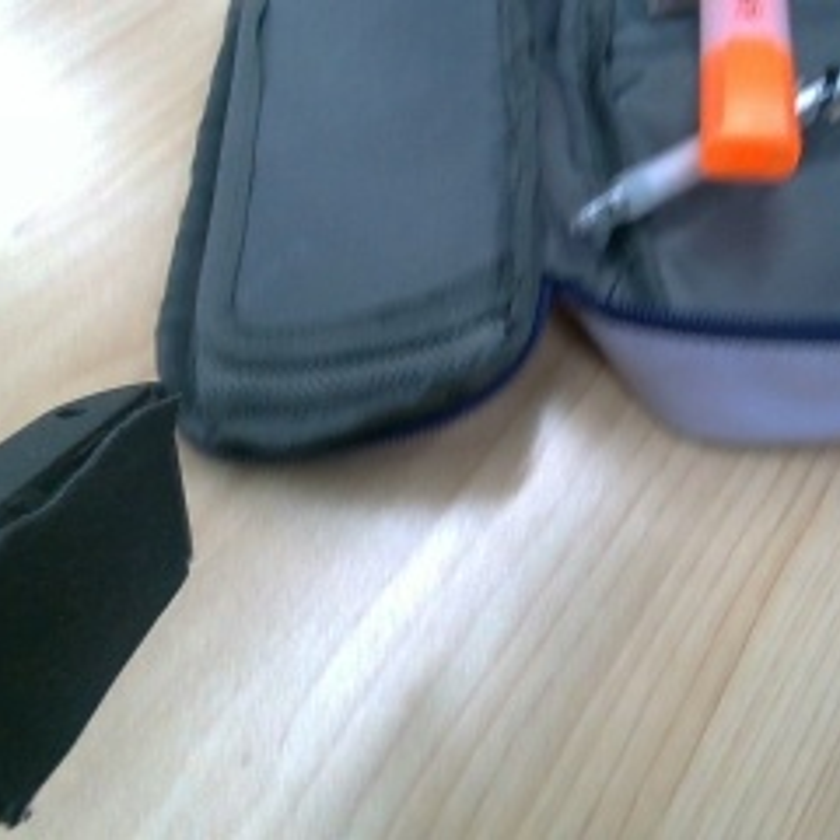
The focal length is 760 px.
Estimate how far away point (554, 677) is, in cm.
16.7
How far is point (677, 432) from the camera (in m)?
0.193
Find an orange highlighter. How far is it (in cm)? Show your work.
Location: (750, 120)
Opposite edges: (701, 91), (796, 91)
Apparent size = 796 - 701 = 95 px
Real size ≈ 2.4 cm
Depth = focal length * real size / apparent size = 760 * 2.4 / 95 = 19.2 cm
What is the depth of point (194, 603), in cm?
17.5
